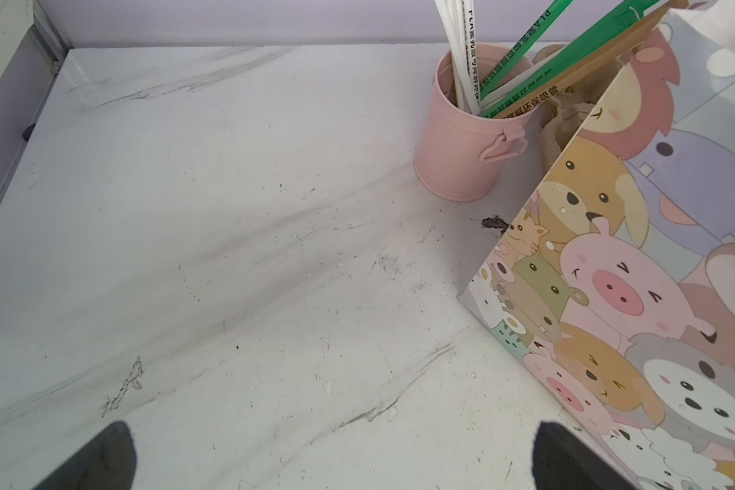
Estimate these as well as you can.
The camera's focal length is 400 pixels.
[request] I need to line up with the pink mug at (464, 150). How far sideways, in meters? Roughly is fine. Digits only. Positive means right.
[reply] +0.12
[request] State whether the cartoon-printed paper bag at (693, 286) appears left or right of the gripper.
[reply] right
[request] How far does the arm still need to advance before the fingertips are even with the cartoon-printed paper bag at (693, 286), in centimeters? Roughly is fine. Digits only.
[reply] 8
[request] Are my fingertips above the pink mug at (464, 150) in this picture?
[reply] no
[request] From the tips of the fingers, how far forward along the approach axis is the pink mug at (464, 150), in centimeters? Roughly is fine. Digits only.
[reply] 29
